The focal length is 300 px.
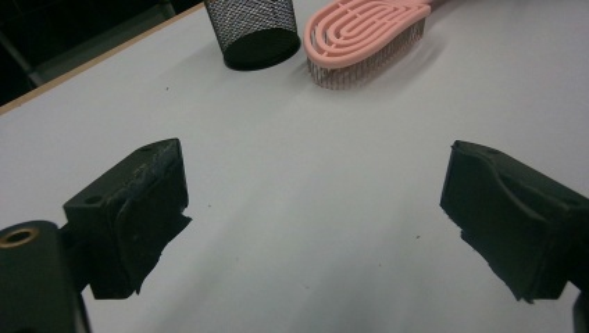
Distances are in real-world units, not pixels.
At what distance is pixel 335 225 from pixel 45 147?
0.274 m

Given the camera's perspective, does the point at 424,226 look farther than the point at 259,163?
No

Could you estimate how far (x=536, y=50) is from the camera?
0.226m

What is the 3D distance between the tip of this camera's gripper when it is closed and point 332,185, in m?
0.062

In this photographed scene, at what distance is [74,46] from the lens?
57.04 inches

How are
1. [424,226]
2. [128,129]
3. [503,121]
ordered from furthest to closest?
1. [128,129]
2. [503,121]
3. [424,226]

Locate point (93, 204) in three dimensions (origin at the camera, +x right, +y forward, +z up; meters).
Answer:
(-0.042, 0.063, -0.008)

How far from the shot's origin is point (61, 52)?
141.5 cm

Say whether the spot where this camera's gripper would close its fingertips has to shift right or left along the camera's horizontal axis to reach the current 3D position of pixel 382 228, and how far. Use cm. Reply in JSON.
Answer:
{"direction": "right", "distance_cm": 3.3}

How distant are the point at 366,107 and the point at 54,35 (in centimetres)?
174.4

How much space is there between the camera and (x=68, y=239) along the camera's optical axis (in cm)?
6.5

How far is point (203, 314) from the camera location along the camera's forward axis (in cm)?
13.3

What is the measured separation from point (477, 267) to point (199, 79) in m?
0.280

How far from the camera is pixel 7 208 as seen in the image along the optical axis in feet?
0.701

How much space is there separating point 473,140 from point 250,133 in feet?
0.473

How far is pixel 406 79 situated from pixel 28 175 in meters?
0.309

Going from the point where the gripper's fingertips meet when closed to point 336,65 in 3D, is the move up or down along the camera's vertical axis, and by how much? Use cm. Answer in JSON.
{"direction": "up", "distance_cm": 7.7}

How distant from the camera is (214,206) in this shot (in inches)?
6.99

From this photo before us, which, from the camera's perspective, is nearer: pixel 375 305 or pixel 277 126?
pixel 375 305

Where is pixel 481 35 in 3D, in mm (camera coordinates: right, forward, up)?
(161, 258, 113)

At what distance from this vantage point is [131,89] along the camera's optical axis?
319mm

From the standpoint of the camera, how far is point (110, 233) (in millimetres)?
65

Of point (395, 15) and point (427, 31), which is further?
point (427, 31)

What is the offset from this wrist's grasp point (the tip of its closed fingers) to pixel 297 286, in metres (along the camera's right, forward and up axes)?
(-0.008, 0.023, -0.052)

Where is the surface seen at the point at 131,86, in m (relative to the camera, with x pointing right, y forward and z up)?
(-0.177, 0.325, 0.087)

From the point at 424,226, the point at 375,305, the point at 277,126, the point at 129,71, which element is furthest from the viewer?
the point at 129,71

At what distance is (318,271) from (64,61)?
179.3cm
